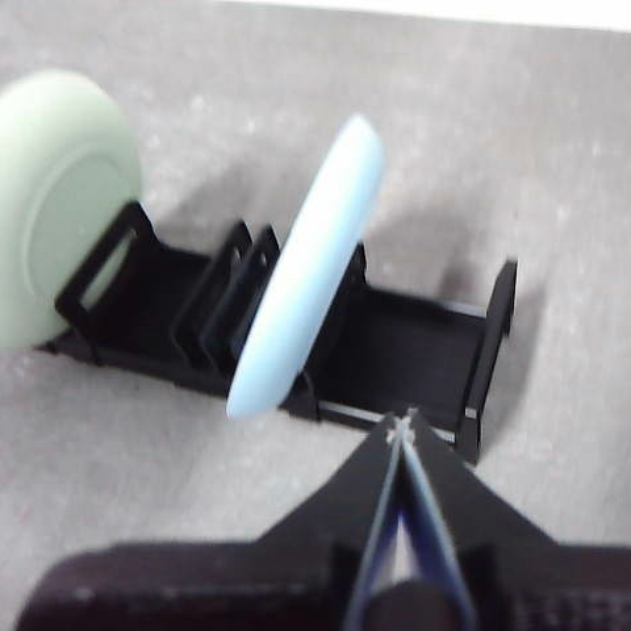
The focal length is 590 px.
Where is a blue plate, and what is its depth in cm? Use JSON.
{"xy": [306, 270], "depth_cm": 28.2}
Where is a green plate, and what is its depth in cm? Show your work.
Pixel: (49, 200)
Opposite edges: (56, 70), (56, 337)
Size in the image = 337 - 70 = 267 px
True size ~ 18.7 cm
Distance = focal length * true size / size in the image = 590 * 18.7 / 267 = 41.3 cm
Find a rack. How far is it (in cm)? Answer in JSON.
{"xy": [405, 345], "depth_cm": 45.0}
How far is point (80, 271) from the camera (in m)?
0.429
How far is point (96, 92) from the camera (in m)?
0.399
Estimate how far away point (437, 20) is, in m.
0.694
